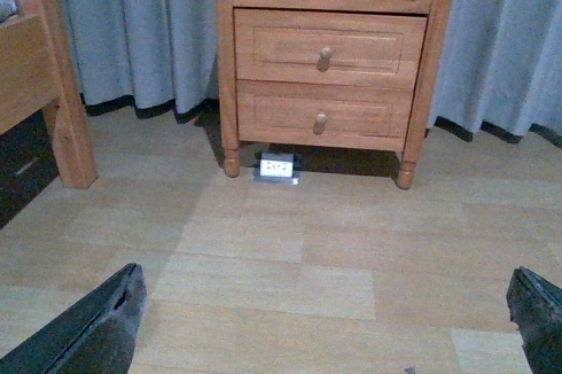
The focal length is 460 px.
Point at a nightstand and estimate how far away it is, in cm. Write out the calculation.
Position in the image: (332, 32)
Edge pixels: (218, 53), (437, 69)
Size in the image = √((437 − 218)² + (69 − 53)²) = 220 px
Actual size ≈ 44.2 cm
Depth = focal length × actual size / size in the image = 460 × 44.2 / 220 = 92.4 cm
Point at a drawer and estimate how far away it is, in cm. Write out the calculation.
Position in the image: (282, 46)
Edge pixels: (236, 41), (419, 54)
Size in the image = √((419 − 236)² + (54 − 41)²) = 183 px
Actual size ≈ 36.8 cm
Depth = focal length × actual size / size in the image = 460 × 36.8 / 183 = 92.5 cm
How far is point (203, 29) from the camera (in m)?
1.232
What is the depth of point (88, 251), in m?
0.893
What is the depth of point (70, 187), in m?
1.053
